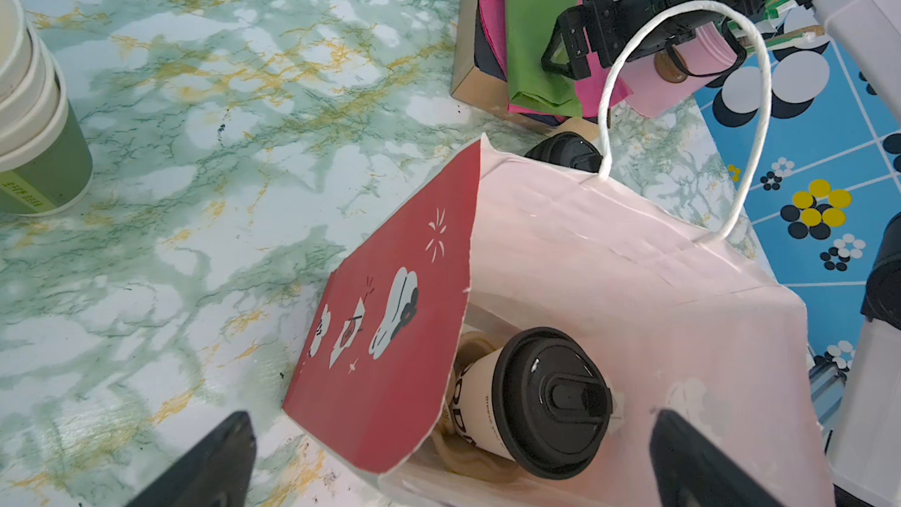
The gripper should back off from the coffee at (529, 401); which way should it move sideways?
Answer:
Left.
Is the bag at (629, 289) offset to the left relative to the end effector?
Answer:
Nope.
